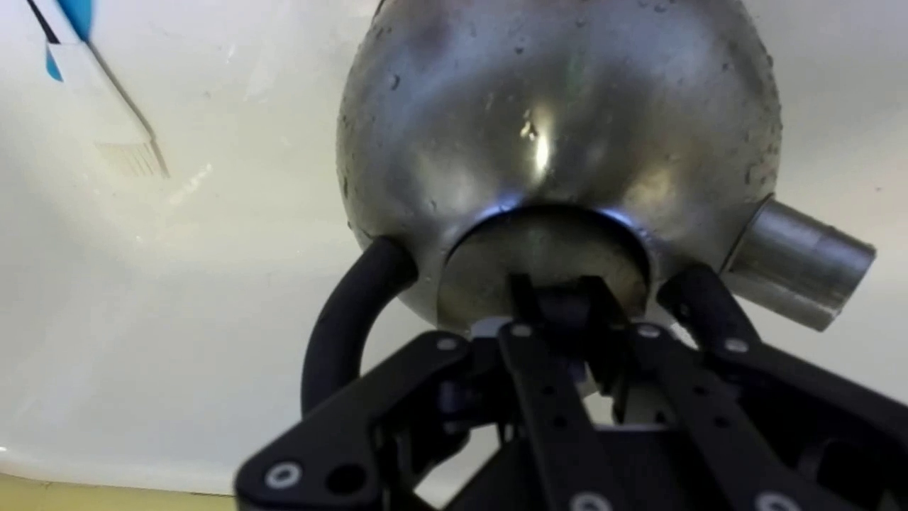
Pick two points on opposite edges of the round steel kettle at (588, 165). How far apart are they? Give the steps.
Actual size: about 14.1 cm
Edge pixels: (338, 165), (778, 165)
Size in the image = 778 - 338 = 440 px
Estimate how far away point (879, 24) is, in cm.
23.4
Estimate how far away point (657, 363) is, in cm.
11.0
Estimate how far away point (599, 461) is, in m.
0.077
